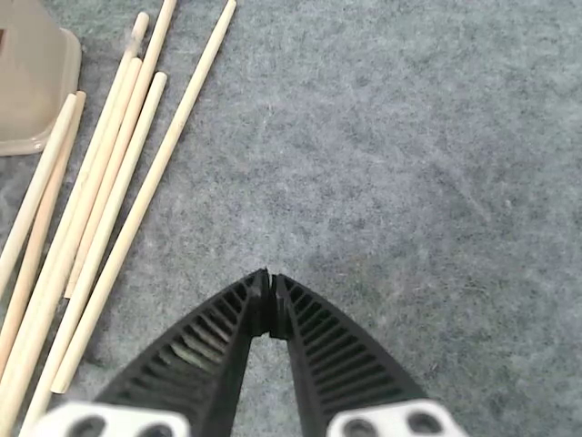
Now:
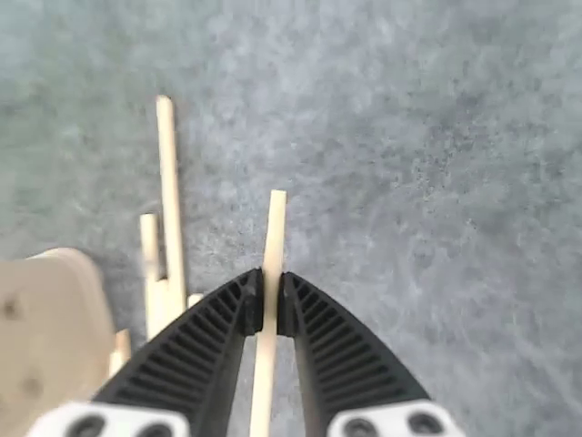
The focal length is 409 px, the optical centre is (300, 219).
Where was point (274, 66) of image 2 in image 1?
out of view
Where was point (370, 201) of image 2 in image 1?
[328, 35]
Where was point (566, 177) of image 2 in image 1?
[479, 40]
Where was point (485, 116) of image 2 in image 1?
out of view
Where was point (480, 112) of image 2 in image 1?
out of view
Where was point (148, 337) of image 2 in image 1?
[107, 103]
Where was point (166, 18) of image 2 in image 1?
out of view
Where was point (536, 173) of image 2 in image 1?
[456, 34]
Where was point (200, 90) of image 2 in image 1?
out of view
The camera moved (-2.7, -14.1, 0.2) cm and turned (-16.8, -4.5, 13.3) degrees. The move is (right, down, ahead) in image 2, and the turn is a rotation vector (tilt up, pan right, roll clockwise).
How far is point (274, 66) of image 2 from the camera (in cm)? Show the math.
In image 1: out of view, so can't triangulate
Depth by eye: about 17.3 cm
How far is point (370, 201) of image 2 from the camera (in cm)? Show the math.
In image 1: (328, 35)
Lens distortion: small
Corrected for the turn = (328, 35) rotated by (16.8, 4.5, -13.3) degrees = (301, -143)
Shift in y = -143 - 201 = -344 px
Pixels from centre = -143 - 219 = -362 px
Depth = (focal length * move down - pixels from centre * move ahead) / shift = (409 * (-14.1) - (-362) * 0.2) / (-344) = (-5766.9 - (-72.4)) / (-344) = -5694.5 / (-344) = 16.6 cm
